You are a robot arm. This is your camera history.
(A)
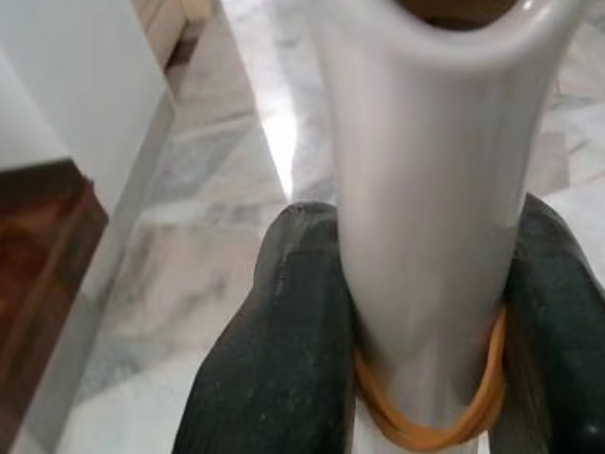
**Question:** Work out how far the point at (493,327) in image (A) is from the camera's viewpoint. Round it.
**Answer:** Close to 3 in.

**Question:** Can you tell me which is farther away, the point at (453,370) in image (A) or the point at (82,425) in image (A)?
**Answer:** Looks like the point at (82,425) in image (A).

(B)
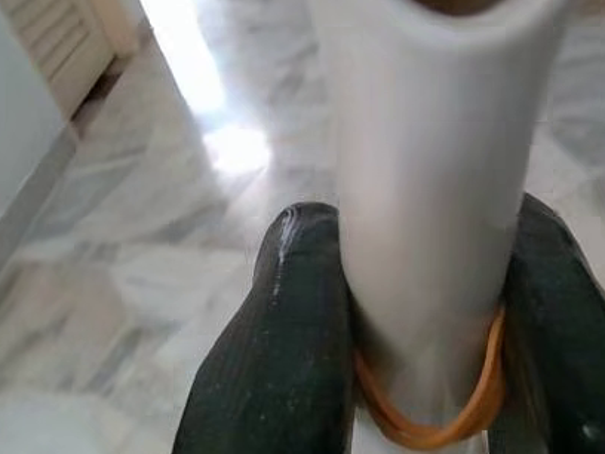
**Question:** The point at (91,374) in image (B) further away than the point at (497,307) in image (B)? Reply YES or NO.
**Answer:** YES

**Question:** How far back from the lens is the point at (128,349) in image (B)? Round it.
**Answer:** About 48 in from the camera.

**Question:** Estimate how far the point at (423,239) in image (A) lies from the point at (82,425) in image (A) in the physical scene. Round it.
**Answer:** The distance is about 45 in.

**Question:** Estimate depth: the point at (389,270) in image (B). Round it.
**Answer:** The point at (389,270) in image (B) sits about 3 in away.

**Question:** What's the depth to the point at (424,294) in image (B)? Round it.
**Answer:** Approximately 3 in.

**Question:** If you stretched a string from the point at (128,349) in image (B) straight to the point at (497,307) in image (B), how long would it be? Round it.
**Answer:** 48 in or so.

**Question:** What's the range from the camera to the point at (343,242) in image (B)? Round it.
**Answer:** Maybe 3 in.

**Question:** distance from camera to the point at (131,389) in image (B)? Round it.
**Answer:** Roughly 45 in from the viewpoint.

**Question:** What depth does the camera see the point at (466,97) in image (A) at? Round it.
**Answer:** 3 in.

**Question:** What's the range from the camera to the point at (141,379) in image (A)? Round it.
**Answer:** Its depth is about 44 in.

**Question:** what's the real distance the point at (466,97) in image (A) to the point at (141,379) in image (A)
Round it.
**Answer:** They're about 45 in apart.

